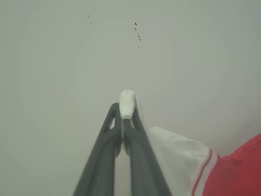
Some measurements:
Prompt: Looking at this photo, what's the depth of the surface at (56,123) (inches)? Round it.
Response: 13 inches

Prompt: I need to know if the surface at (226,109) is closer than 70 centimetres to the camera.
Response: yes

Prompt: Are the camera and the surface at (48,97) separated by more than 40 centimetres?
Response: no

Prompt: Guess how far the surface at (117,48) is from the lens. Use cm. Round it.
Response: 36 centimetres

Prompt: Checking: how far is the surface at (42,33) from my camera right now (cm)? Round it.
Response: 33 centimetres

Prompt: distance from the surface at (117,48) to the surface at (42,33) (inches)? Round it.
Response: 6 inches

